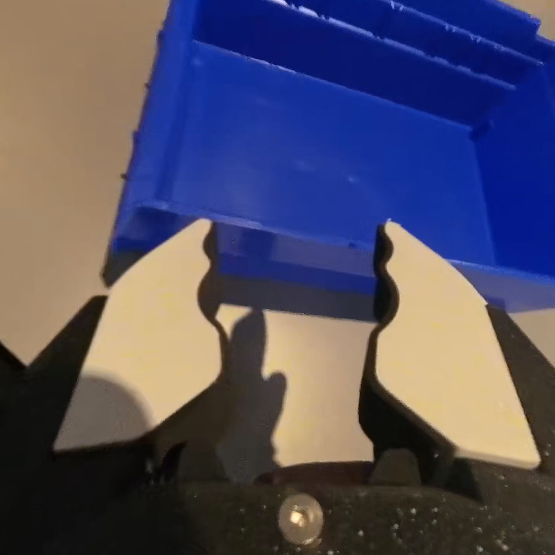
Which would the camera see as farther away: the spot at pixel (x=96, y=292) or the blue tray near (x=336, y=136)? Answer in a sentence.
In terms of distance to the camera, between the spot at pixel (x=96, y=292) and the blue tray near (x=336, y=136) the larger belongs to the blue tray near (x=336, y=136).
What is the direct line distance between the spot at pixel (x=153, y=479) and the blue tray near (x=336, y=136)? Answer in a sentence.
A string stretched from the spot at pixel (x=153, y=479) to the blue tray near (x=336, y=136) would measure 0.279 meters.
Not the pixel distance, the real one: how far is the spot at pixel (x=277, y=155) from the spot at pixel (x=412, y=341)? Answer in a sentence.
The segment joining the spot at pixel (x=277, y=155) and the spot at pixel (x=412, y=341) has a length of 0.222 meters.
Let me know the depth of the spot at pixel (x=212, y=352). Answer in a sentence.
The distance between the lens and the spot at pixel (x=212, y=352) is 0.078 meters.
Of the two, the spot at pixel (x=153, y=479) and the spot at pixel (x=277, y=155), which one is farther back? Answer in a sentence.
When the spot at pixel (x=153, y=479) and the spot at pixel (x=277, y=155) are compared by camera distance, the farther is the spot at pixel (x=277, y=155).
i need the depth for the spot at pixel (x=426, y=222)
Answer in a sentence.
The image puts the spot at pixel (x=426, y=222) at a depth of 0.297 meters.
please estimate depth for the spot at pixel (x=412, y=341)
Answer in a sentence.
Looking through the camera, the spot at pixel (x=412, y=341) is about 0.078 meters away.
